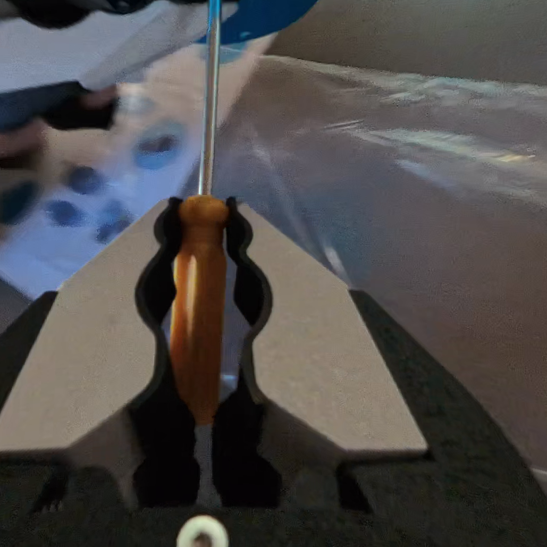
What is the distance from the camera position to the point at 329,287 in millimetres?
98

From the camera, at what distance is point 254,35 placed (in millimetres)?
172

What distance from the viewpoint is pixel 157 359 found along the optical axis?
0.077 meters

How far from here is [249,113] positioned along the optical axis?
0.244 m

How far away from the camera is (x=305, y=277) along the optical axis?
0.329 ft

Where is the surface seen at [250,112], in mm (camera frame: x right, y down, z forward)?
(-15, -94, 244)

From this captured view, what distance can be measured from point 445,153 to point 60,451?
192 mm

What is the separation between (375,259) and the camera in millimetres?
191

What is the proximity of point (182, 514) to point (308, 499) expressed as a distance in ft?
0.056

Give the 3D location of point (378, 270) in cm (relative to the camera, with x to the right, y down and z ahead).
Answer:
(4.2, -0.2, 18.9)

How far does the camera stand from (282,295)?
0.311ft

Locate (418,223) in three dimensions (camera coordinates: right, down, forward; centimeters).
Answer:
(5.9, -2.2, 19.2)

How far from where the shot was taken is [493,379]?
163 mm

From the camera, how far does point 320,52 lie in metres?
0.245
